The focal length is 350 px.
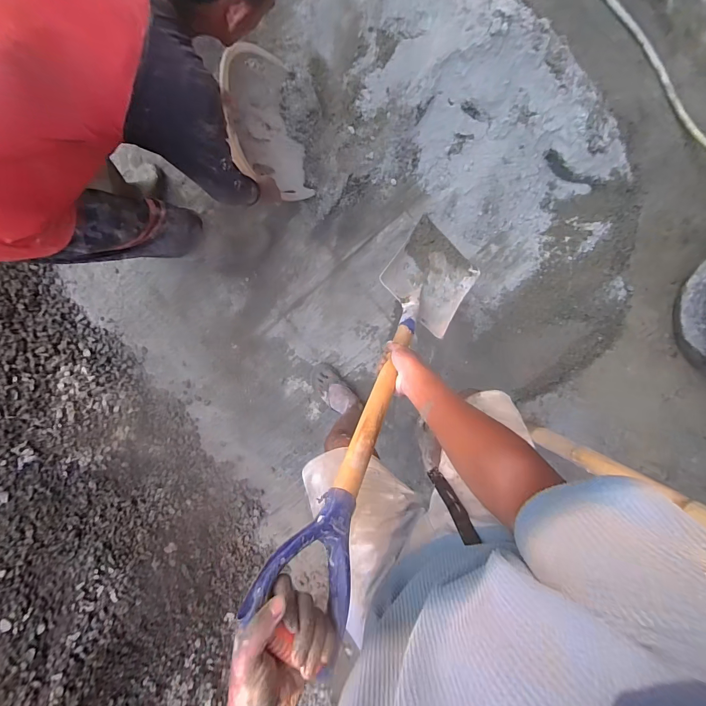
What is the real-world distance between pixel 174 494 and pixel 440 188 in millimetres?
1483

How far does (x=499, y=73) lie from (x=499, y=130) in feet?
0.496

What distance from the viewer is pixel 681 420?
129.2 cm

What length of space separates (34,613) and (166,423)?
24.51 inches

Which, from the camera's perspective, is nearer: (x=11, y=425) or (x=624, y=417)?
(x=11, y=425)

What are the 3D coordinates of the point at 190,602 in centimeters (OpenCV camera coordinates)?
(-56.9, 87.3, 124.4)

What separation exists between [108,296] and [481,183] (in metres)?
1.419

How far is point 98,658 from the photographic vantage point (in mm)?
1036

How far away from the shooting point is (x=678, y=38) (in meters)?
1.194

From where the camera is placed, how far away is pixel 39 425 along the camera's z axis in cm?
120.7

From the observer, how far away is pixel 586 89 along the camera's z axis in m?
1.031

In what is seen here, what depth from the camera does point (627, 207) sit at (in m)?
1.231

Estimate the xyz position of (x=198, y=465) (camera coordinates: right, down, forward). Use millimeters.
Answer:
(-590, 430, 1357)

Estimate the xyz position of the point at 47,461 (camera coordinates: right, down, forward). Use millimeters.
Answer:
(-1016, 359, 1179)

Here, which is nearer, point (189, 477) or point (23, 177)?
point (23, 177)

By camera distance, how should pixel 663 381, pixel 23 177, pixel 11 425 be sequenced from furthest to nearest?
1. pixel 663 381
2. pixel 11 425
3. pixel 23 177

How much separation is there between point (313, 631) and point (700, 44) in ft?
6.320

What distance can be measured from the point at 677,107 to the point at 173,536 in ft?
7.598

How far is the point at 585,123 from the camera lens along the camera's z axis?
40.75 inches

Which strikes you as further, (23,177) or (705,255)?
(705,255)

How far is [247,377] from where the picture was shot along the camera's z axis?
1341 millimetres

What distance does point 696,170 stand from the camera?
1256 millimetres

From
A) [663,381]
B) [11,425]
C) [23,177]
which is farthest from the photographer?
[663,381]
